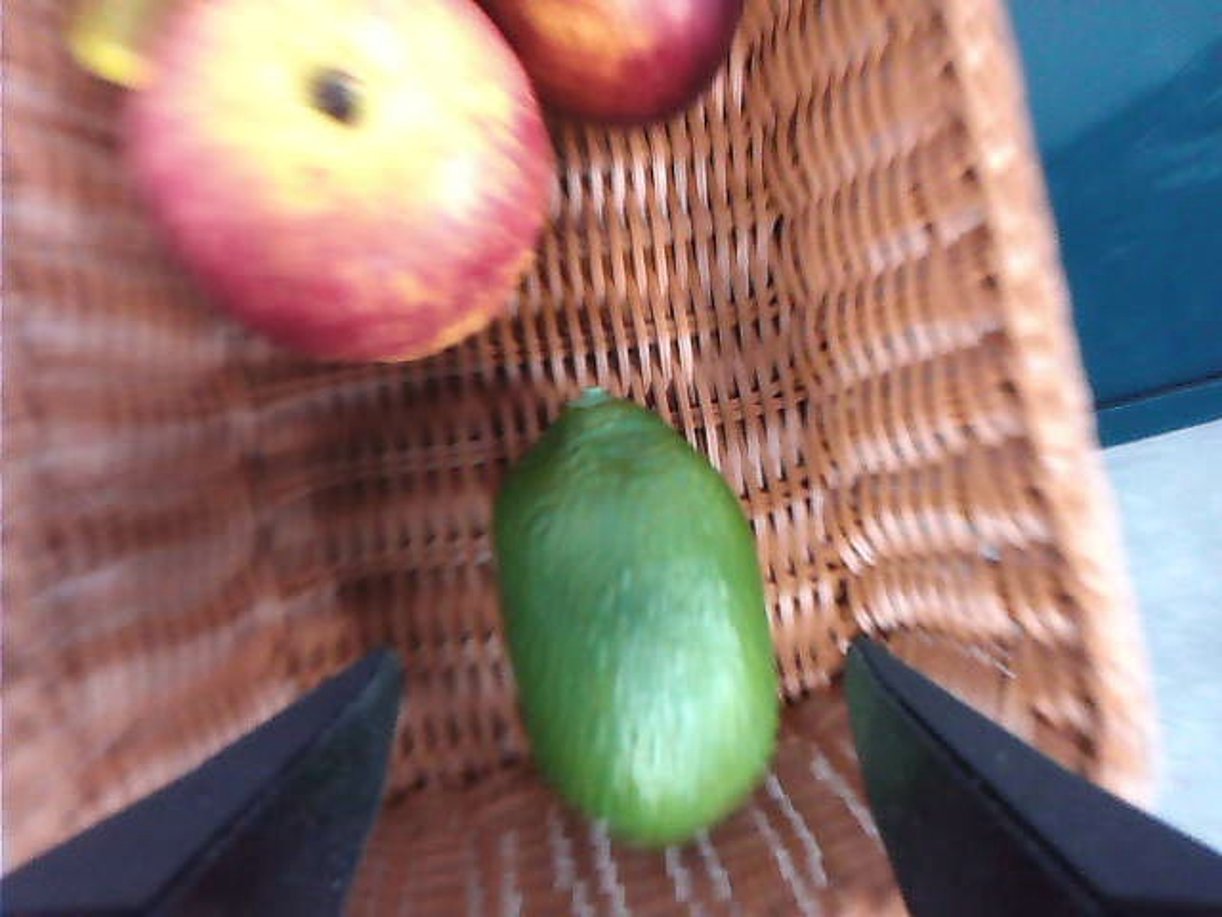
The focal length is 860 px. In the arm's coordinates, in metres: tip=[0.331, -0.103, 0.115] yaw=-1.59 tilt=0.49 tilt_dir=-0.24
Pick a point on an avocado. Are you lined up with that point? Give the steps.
Avocado: at (636, 621)
Going straight down, the gripper lands at: (611, 648)
Gap right in the picture ≈ 0.004 m
Gap up in the picture ≈ 0.005 m
Picture right, in the arm's axes = (cos(yaw), sin(yaw)) = (cos(-1.59), sin(-1.59)) = (-0.019, -1.000)
Picture up, in the arm's axes = (-sin(yaw), cos(yaw)) = (1.000, -0.019)
Move = gap right × picture right + gap up × picture up = 0.004 × (-0.019, -1.000) + 0.005 × (1.000, -0.019) = (0.005, -0.004) m
Target = tip + move = (0.331, -0.103) + (0.005, -0.004) = (0.336, -0.107) m
Length of the move = √(0.005² + (-0.004)²) = 0.006 m
Lined up (within 0.02 m)? 0.006 < 0.02, so yes
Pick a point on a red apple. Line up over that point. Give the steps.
Red apple: at (335, 172)
Going straight down, the gripper lands at: (611, 648)
Gap right in the picture ≈ -0.045 m
Gap up in the picture ≈ 0.076 m
Picture right, in the arm's axes = (cos(yaw), sin(yaw)) = (cos(-1.59), sin(-1.59)) = (-0.019, -1.000)
Picture up, in the arm's axes = (-sin(yaw), cos(yaw)) = (1.000, -0.019)
Move = gap right × picture right + gap up × picture up = -0.045 × (-0.019, -1.000) + 0.076 × (1.000, -0.019) = (0.077, 0.044) m
Target = tip + move = (0.331, -0.103) + (0.077, 0.044) = (0.408, -0.059) m
Length of the move = √(0.077² + 0.044²) = 0.089 m
Lined up before the move (within 0.02 m)? 0.089 ≥ 0.02, so no
